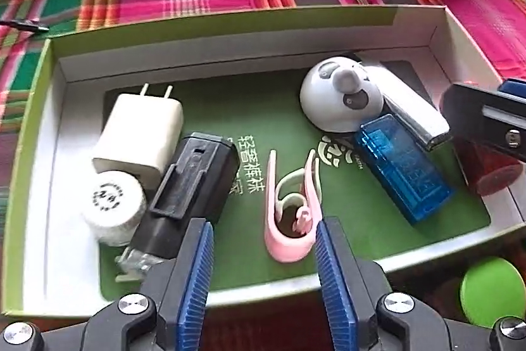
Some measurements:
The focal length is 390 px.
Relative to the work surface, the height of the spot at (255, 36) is 0.9 inches.
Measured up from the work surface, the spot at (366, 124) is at 0.7 inches.
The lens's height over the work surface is 6.1 inches.
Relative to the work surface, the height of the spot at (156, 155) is 0.9 inches.
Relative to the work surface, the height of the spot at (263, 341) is 0.0 inches.
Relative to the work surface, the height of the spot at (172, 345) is 2.8 inches.
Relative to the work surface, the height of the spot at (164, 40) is 1.0 inches.
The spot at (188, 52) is 0.6 inches above the work surface.
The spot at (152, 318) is 2.8 inches above the work surface.
